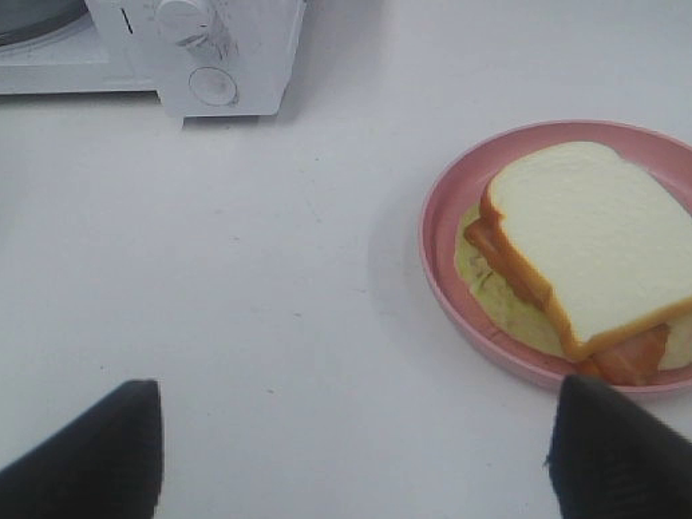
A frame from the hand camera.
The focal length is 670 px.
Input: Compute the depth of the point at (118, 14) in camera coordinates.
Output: 46.8 cm
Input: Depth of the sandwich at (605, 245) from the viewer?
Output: 37.1 cm
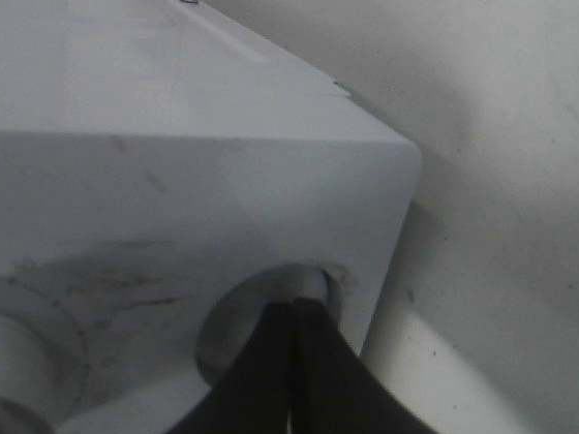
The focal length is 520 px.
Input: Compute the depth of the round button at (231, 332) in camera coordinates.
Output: 11.2 cm
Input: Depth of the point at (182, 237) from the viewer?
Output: 9.5 cm
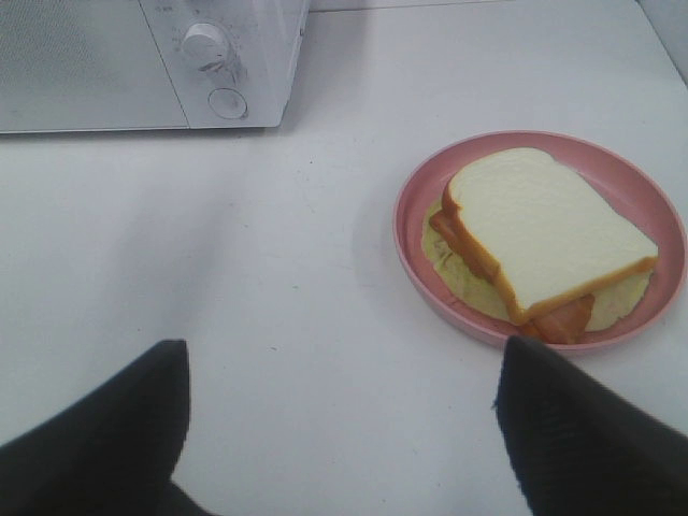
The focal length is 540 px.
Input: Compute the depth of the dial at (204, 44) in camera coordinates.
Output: 44.4 cm
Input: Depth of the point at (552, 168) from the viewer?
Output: 41.2 cm
